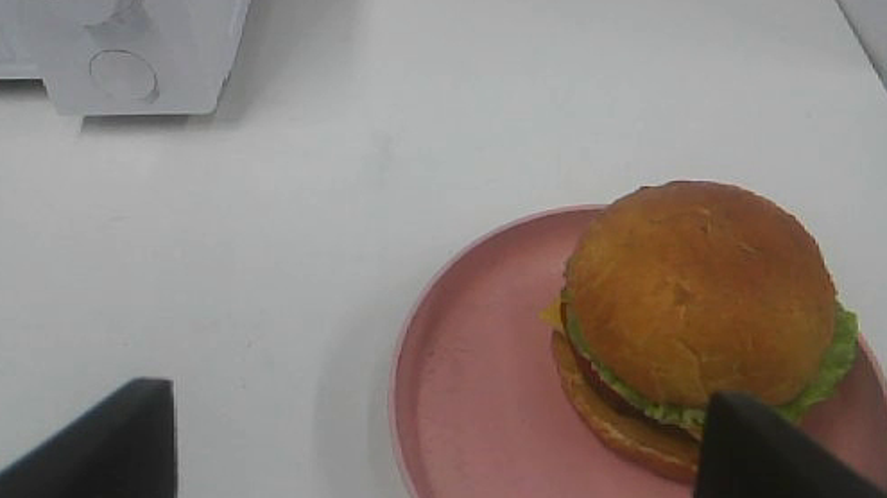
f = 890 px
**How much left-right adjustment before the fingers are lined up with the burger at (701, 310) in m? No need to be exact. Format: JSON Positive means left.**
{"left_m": -0.09}

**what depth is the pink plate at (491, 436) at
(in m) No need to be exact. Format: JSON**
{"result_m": 0.39}

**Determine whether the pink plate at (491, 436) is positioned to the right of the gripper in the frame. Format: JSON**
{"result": true}

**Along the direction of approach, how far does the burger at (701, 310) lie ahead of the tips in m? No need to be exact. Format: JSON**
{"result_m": 0.18}

